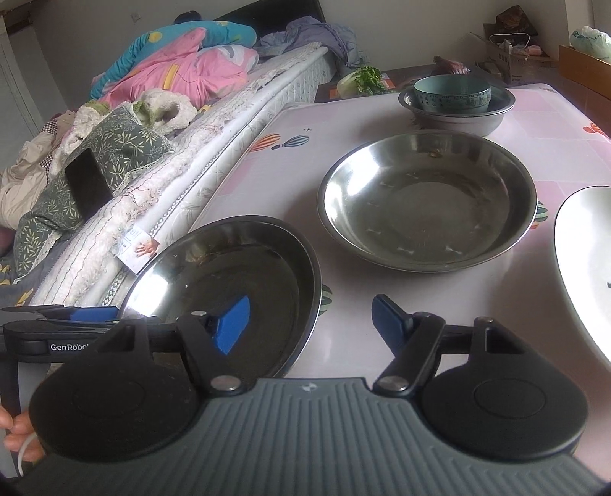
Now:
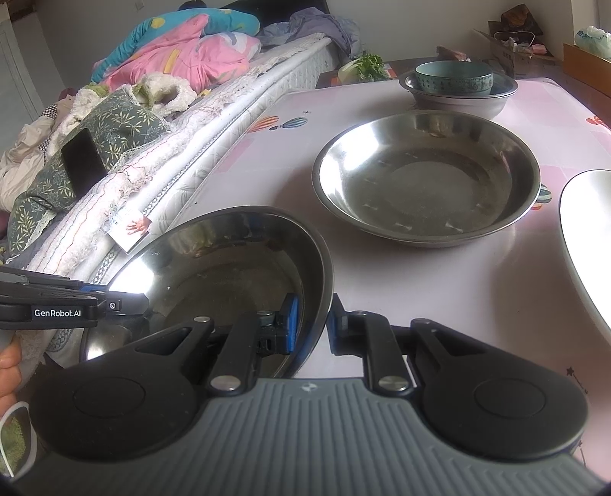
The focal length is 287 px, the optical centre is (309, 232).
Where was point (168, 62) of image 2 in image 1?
[167, 77]
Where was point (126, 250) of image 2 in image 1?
[135, 272]
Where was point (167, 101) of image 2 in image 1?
[167, 118]
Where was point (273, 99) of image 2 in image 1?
[274, 114]
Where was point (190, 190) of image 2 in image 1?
[195, 208]
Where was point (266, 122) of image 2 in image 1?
[268, 140]
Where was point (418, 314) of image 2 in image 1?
hidden
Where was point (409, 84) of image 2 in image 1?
[407, 101]
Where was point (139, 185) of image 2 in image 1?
[145, 207]
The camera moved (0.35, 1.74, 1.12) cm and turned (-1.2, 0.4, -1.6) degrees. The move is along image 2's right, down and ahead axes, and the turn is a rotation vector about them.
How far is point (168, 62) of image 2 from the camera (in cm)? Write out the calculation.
In image 1: (167, 77)
Lens distortion: too large to triangulate
Estimated depth ≈ 66.6 cm
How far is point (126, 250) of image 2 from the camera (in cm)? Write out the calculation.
In image 1: (135, 272)
Lens distortion: too large to triangulate
Estimated depth ≈ 33.8 cm
